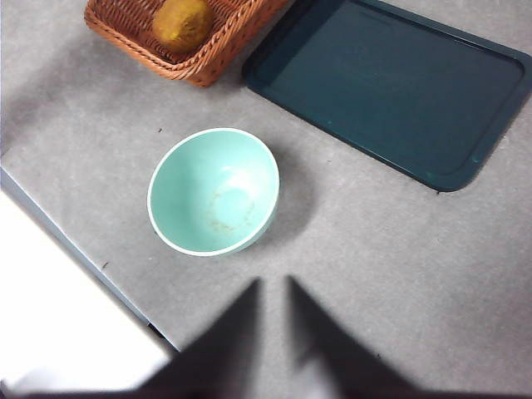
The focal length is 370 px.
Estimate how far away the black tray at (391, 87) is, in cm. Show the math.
Actual size ≈ 27.3 cm
Edges: (282, 17), (504, 134)
Apparent size = √((504 - 282)² + (134 - 17)²) = 251 px
Distance = focal length × actual size / apparent size = 370 × 27.3 / 251 = 40.2 cm
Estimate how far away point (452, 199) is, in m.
0.333
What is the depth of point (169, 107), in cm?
43.8
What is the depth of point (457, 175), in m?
0.334
